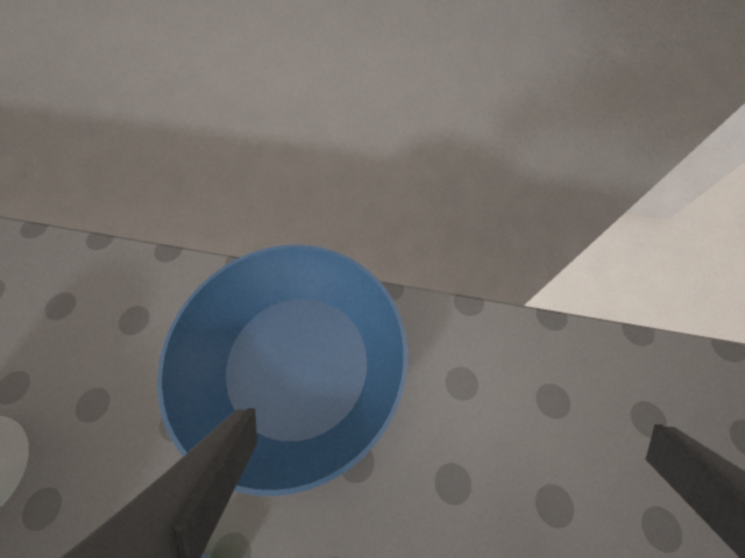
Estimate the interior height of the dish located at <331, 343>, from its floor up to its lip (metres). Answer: approximately 0.025 metres
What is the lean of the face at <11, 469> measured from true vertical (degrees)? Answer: approximately 2°
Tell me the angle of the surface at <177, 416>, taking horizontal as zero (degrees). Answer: approximately 63°
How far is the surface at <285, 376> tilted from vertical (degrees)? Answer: approximately 90°
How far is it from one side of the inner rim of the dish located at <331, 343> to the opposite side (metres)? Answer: approximately 0.095 metres
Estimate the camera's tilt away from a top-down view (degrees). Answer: approximately 24°
